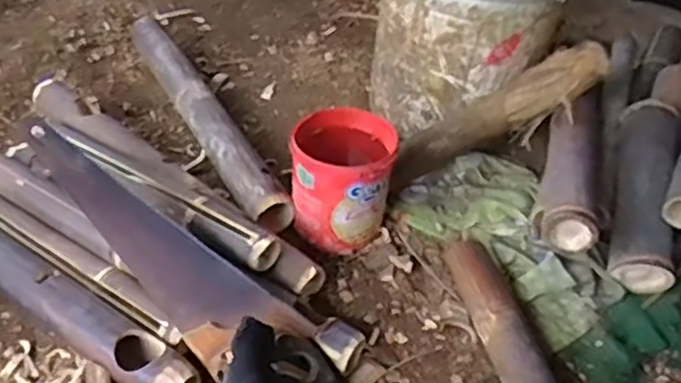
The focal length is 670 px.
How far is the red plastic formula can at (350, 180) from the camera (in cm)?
95.6
